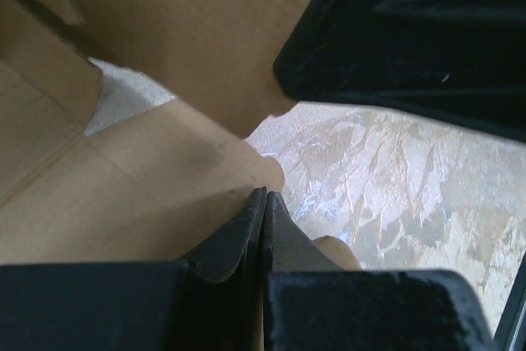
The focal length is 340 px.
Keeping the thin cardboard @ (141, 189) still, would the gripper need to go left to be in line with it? yep
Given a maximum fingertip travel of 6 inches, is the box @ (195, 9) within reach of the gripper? yep
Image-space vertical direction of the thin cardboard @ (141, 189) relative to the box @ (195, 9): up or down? down
